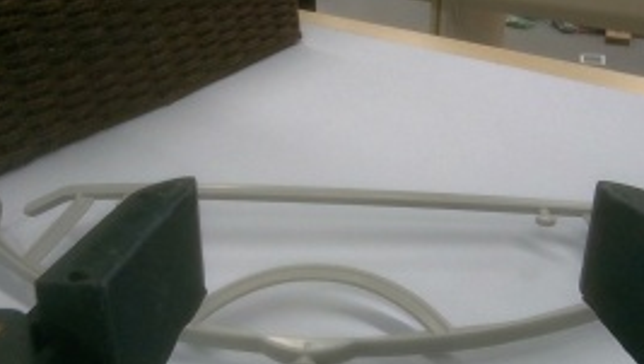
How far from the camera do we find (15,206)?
13.77 inches

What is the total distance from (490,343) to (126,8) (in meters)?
0.35

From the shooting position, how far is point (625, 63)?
2015mm

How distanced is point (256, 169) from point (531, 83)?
9.99 inches

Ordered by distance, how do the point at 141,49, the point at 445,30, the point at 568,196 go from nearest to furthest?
the point at 568,196, the point at 141,49, the point at 445,30

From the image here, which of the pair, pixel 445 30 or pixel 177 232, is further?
pixel 445 30

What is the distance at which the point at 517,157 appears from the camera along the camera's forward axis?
0.35 meters

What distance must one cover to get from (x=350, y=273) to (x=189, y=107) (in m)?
0.25

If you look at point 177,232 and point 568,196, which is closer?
point 177,232

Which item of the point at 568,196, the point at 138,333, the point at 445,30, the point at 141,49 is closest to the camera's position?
the point at 138,333

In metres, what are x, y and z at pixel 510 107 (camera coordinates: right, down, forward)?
(0.151, -0.060, 0.413)

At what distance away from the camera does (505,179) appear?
0.33 meters

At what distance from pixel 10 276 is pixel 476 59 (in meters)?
0.41

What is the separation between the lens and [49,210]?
13.48 inches

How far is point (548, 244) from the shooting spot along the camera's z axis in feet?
0.92

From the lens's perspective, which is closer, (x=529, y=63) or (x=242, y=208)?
(x=242, y=208)

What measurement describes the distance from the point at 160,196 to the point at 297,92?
0.38m

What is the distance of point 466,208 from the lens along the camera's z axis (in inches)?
11.83

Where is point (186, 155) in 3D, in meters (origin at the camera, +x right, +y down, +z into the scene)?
(-0.098, -0.020, 0.387)

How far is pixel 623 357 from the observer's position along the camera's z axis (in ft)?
0.71

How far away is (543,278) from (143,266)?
232 millimetres

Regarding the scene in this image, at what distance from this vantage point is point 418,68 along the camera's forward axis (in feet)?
1.60

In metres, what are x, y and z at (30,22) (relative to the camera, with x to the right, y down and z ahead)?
(-0.198, -0.108, 0.360)
